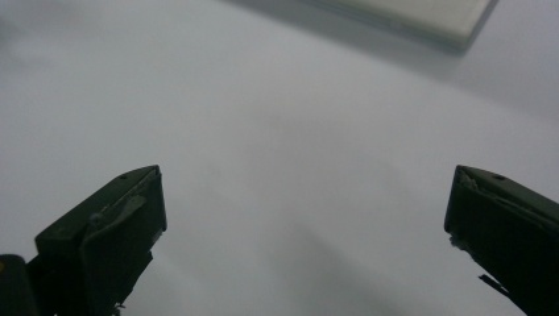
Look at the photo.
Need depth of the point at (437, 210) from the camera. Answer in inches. Approximately 6.5 inches
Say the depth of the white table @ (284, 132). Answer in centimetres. Approximately 19.9 centimetres
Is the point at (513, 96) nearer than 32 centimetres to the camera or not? Yes
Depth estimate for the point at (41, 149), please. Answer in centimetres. Approximately 19.2 centimetres
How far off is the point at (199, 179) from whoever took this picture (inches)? Approximately 7.0 inches
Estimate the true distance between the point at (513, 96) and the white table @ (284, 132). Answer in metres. Approximately 0.178 metres
